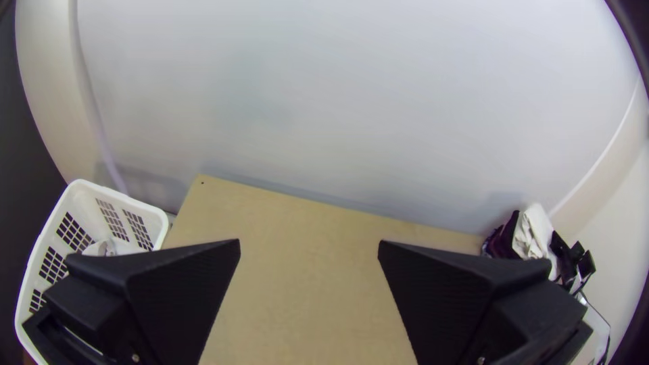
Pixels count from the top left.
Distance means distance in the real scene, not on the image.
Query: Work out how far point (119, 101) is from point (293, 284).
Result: 0.648 m
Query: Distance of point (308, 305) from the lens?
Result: 0.425 m
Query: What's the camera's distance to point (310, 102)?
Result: 0.456 m
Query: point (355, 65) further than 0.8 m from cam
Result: no
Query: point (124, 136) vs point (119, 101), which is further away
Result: point (124, 136)
